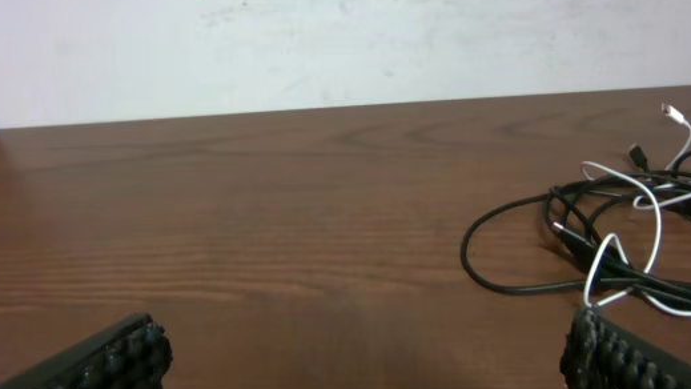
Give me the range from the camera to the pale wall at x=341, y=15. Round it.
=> 55 cm.
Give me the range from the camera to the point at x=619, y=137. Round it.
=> 47 cm.
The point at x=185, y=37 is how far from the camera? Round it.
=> 57 cm.
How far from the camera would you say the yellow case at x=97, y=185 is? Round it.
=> I'd need a view that shows the yellow case, and this one doesn't.
